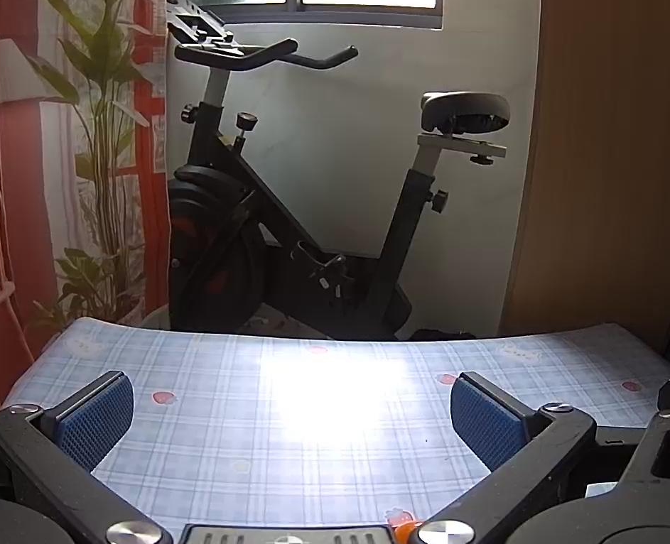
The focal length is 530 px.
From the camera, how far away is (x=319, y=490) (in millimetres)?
478

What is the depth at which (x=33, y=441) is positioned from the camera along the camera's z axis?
0.257ft

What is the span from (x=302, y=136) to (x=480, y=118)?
0.653m

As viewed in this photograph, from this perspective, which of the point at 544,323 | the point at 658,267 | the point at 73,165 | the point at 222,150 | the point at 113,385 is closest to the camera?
the point at 113,385

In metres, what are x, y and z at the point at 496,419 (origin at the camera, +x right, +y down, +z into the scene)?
(0.037, 0.034, 0.116)

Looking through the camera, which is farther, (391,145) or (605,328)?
(391,145)

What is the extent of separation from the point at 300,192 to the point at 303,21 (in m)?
0.529

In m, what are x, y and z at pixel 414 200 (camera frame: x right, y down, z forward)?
(0.184, -0.162, 1.207)

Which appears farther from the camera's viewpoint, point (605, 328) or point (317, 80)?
point (317, 80)

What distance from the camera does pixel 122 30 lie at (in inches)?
40.63

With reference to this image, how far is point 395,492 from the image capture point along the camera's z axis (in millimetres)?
481

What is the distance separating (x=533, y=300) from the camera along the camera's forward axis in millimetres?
870

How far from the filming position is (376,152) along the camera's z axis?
1511 millimetres

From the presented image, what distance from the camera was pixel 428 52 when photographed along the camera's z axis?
4.425 feet

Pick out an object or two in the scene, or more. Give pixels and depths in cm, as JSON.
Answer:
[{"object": "exercise bike", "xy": [279, 219], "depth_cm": 134.2}, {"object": "checked tablecloth", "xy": [273, 453], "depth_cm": 52.0}]

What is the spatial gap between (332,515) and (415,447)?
0.132m

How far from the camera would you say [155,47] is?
113.2 cm

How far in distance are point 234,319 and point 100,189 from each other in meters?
0.555
